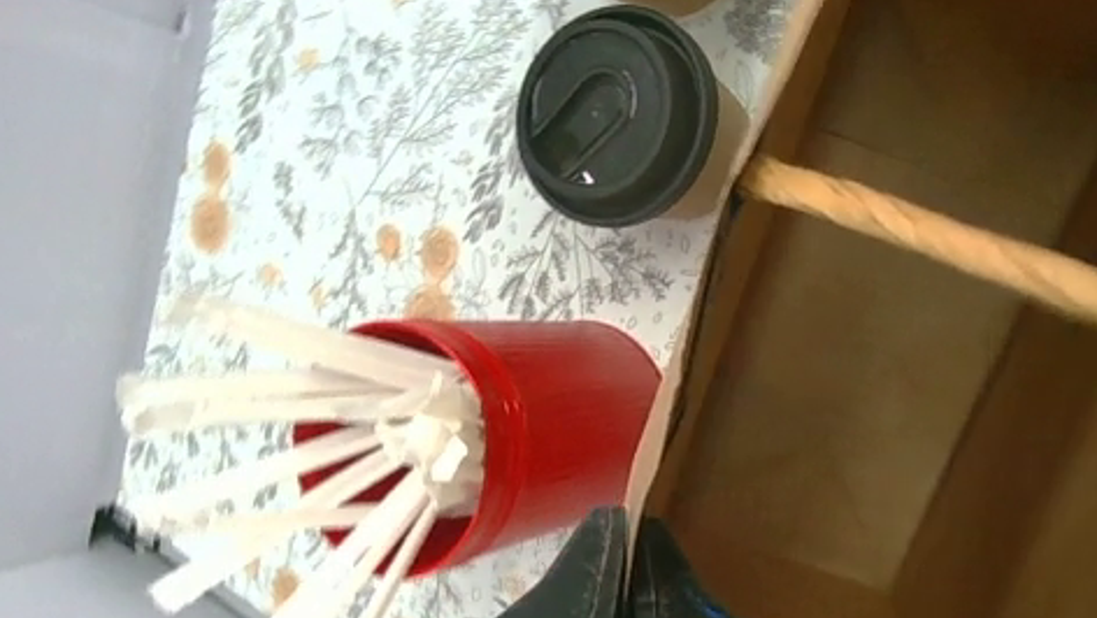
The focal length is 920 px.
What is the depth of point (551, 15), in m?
0.486
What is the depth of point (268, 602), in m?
0.630
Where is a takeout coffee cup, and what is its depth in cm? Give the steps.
Pixel: (633, 126)
Opposite edges: (632, 8), (632, 224)
Size in pixels = 224 - 8 = 216 px
True size: about 8.4 cm
Depth = focal length * true size / size in pixels = 920 * 8.4 / 216 = 35.8 cm
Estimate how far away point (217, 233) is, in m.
0.622
